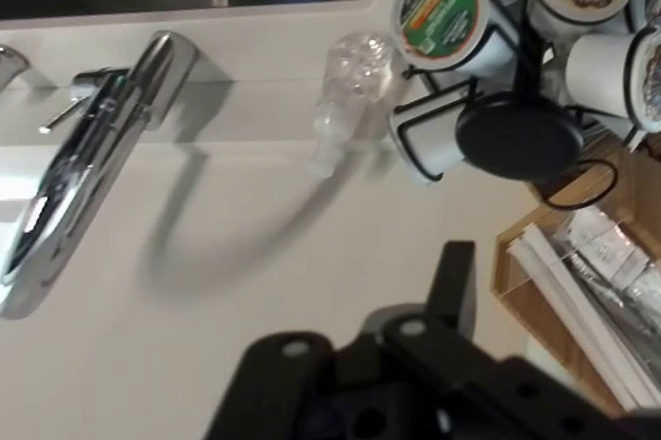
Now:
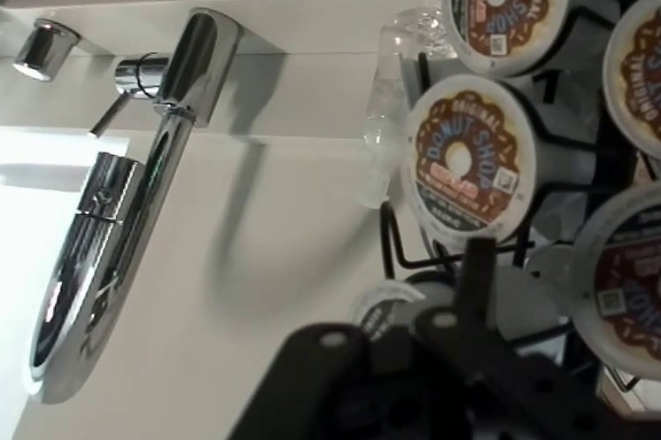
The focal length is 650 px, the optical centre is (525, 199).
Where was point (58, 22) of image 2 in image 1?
[10, 47]
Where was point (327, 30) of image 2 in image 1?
[278, 55]
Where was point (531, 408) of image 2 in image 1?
on the gripper
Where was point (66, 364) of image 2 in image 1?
[38, 268]
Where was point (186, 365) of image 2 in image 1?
[112, 345]
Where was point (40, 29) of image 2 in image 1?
out of view
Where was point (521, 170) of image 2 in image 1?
out of view
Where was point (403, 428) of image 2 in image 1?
on the gripper
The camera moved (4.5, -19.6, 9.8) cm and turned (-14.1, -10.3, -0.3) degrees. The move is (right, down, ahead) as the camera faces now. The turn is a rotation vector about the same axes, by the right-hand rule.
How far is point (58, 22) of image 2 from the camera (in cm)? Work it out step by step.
Match in image 1: (10, 47)
Lens distortion: small
Without the rotation = (10, 47) rotated by (14.1, 10.3, 0.3) degrees = (145, -108)
Shift in y = -108 − 22 = -130 px
Pixels from centre = -108 − 199 = -307 px
Depth = (focal length × move down − pixels from centre × move ahead) / shift = (650 × (-19.6) − (-307) × 9.8) / (-130) = (-12740 − (-3008.6)) / (-130) = -9731.4 / (-130) = 74.9 cm
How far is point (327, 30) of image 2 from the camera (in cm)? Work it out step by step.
Match in image 1: (278, 55)
Lens distortion: small
Without the rotation = (278, 55) rotated by (14.1, 10.3, 0.3) degrees = (391, -115)
Shift in y = -115 − 30 = -145 px
Pixels from centre = -115 − 199 = -314 px
Depth = (focal length × move down − pixels from centre × move ahead) / shift = (650 × (-19.6) − (-314) × 9.8) / (-145) = (-12740 − (-3077.2)) / (-145) = -9662.8 / (-145) = 66.6 cm
